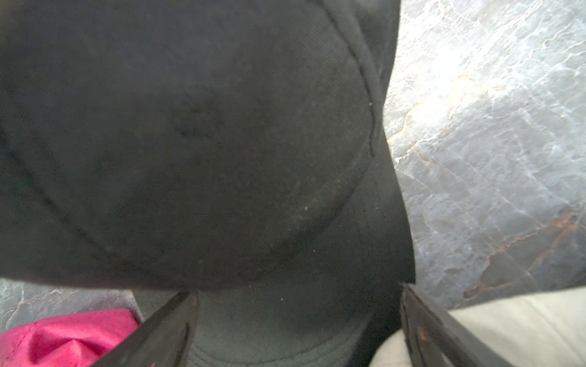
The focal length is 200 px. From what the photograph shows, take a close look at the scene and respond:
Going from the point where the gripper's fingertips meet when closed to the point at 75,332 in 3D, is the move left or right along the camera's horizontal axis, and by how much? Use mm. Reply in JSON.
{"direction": "left", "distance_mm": 157}

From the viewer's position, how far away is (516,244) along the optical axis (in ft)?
0.41

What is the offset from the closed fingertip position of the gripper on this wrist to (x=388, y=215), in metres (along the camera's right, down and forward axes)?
(0.061, -0.029, 0.041)

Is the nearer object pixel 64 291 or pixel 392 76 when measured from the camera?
pixel 392 76

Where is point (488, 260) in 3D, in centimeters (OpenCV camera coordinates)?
(11.8, 4.6, 12.6)

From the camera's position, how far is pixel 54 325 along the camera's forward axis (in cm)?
14.8

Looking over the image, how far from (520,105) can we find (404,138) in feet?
0.24

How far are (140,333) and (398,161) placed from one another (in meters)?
0.15

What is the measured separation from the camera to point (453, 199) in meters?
0.13

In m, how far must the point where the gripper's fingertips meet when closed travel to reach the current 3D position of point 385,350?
0.07

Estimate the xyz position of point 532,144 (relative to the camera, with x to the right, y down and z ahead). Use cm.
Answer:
(14.8, -2.1, 12.8)

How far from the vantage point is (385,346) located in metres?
0.12

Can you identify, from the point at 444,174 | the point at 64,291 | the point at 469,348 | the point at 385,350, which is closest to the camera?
the point at 469,348

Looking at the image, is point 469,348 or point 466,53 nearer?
point 469,348

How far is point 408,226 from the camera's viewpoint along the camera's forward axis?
137 millimetres

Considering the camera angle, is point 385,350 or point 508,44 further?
point 508,44

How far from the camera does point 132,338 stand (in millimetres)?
65

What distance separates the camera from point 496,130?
5.25 inches

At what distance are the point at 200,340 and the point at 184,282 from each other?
49 millimetres

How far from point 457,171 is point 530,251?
58 mm

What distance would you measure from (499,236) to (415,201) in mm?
50

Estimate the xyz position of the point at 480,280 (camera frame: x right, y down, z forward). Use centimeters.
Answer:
(11.3, 5.7, 12.5)

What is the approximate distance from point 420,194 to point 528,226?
6.1cm

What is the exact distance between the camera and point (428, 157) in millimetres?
139

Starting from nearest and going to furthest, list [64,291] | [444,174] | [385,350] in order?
[385,350] < [444,174] < [64,291]

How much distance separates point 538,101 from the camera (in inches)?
5.14

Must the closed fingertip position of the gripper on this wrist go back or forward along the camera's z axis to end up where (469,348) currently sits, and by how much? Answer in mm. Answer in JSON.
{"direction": "back", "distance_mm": 34}
